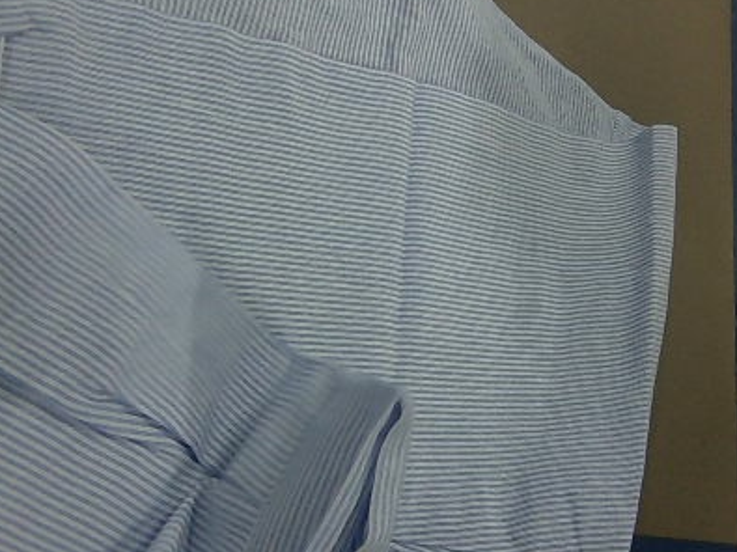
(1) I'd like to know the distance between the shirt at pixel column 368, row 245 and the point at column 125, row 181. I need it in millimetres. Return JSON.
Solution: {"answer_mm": 99}
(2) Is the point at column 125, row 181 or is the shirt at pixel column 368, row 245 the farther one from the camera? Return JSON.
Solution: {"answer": "shirt at pixel column 368, row 245"}
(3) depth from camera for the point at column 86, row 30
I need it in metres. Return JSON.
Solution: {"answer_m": 0.291}
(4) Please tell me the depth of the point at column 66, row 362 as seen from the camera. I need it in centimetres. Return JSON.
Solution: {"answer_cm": 26.9}
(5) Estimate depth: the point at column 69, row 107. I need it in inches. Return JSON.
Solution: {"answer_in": 11.2}
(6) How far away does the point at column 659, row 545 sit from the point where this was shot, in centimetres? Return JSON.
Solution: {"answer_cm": 42.1}
